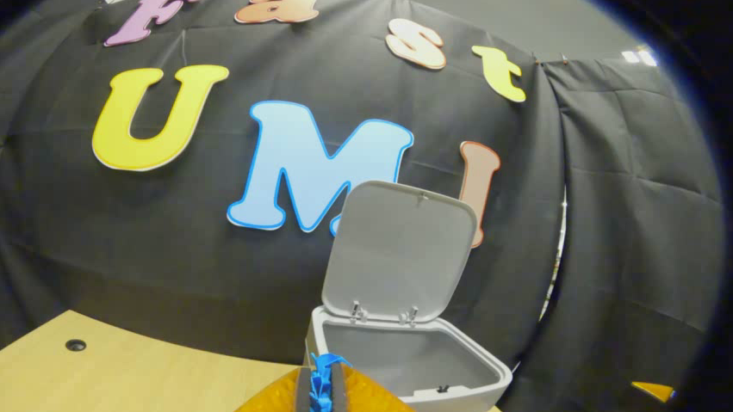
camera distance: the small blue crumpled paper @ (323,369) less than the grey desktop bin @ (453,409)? Yes
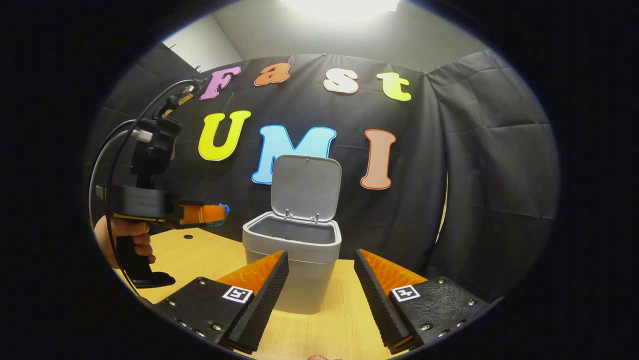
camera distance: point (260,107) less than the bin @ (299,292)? No
